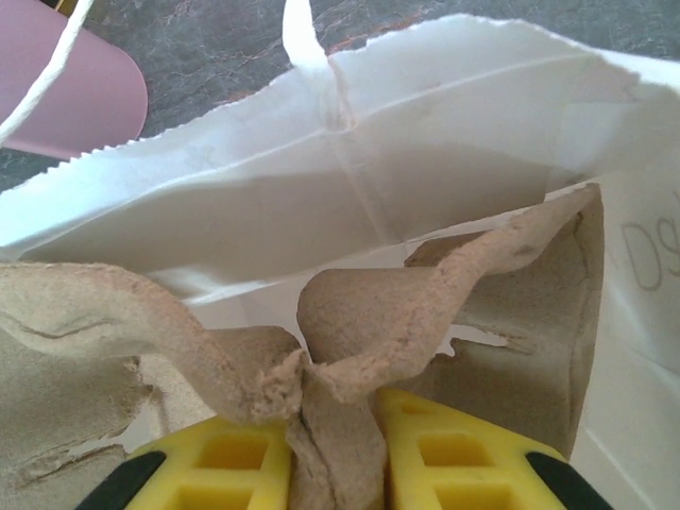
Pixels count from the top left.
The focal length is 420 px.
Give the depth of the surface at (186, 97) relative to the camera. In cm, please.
Estimated at 34.6 cm.

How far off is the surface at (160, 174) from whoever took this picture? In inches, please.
3.2 in.

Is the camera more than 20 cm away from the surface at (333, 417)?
No

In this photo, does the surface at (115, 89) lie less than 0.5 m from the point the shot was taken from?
Yes

